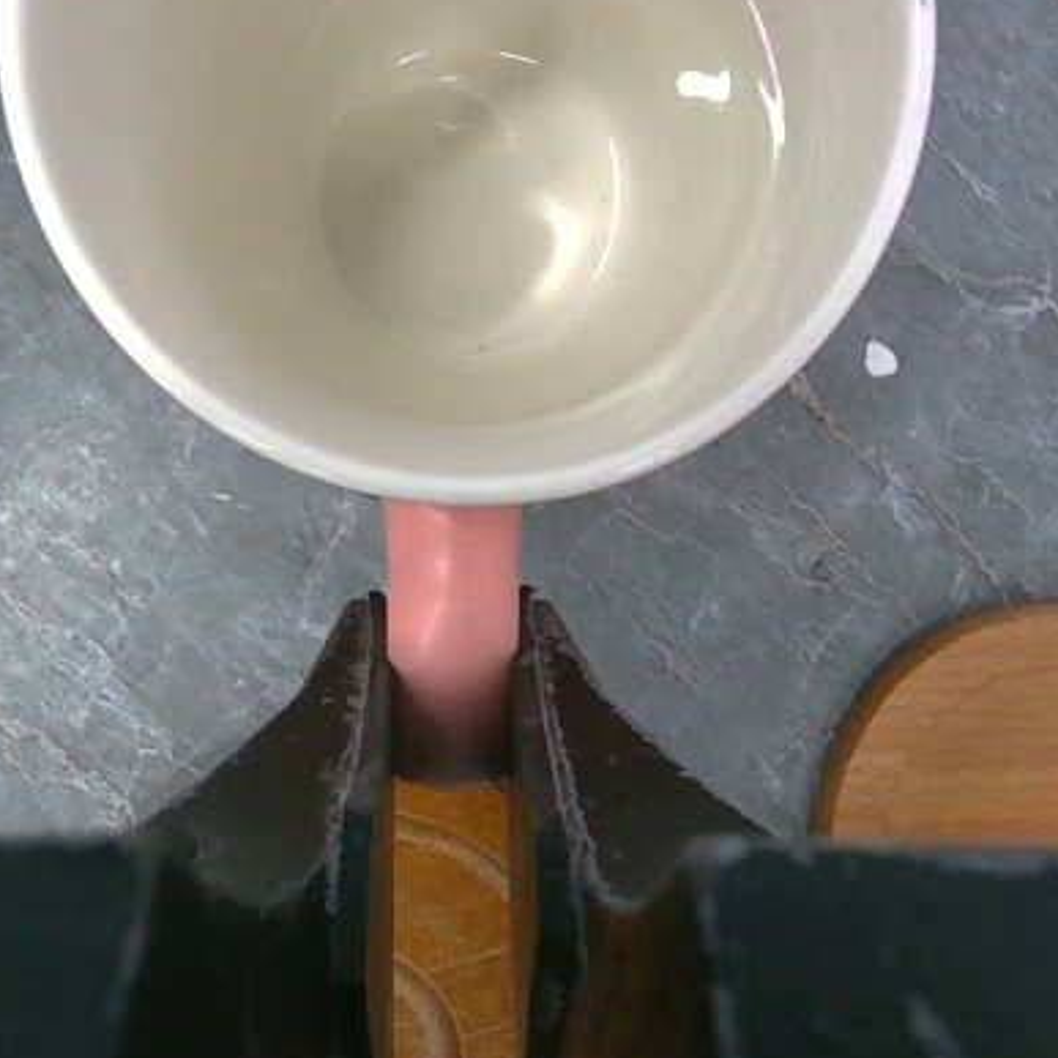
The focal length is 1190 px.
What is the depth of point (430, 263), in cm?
15.2
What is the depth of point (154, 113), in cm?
11.8
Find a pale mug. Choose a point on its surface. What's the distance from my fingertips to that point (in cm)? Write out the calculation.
Where the fingertips would meet: at (459, 624), depth ≈ 15.0 cm
Pale mug: at (466, 91), depth ≈ 15.0 cm
Ahead = object depth - fingertip depth = 15.0 - 15.0 = 0.0 cm
Right of the fingertips ≈ 0.1 cm
Down from the fingertips ≈ -6.8 cm
Distance = √(ahead² + right² + down²) = √(0.0² + 0.1² + (-6.8)²) = 6.8 cm
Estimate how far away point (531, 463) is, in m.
0.105
